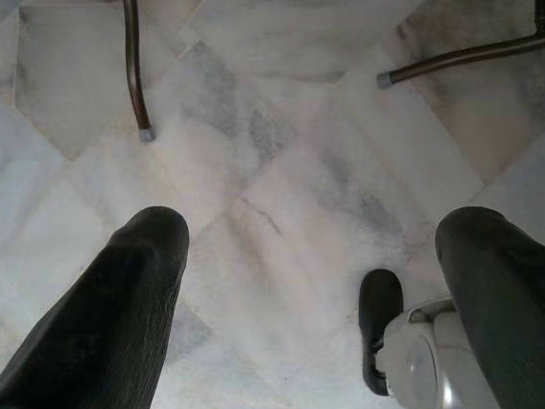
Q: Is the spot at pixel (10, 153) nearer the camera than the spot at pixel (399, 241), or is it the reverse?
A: the spot at pixel (399, 241)
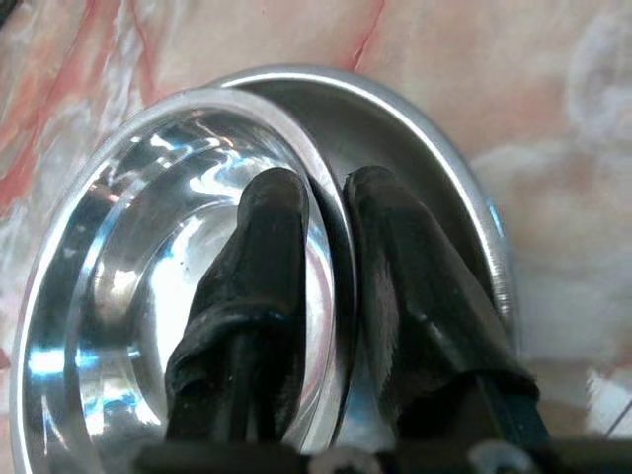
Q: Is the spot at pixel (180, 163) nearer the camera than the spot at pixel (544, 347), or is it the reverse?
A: the spot at pixel (544, 347)
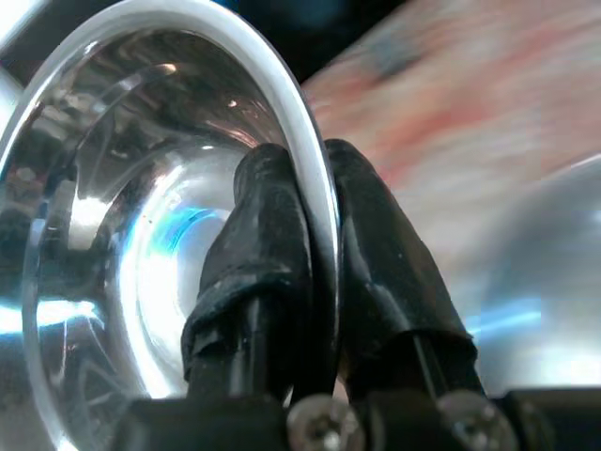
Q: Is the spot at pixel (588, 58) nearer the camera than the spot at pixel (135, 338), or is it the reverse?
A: the spot at pixel (135, 338)
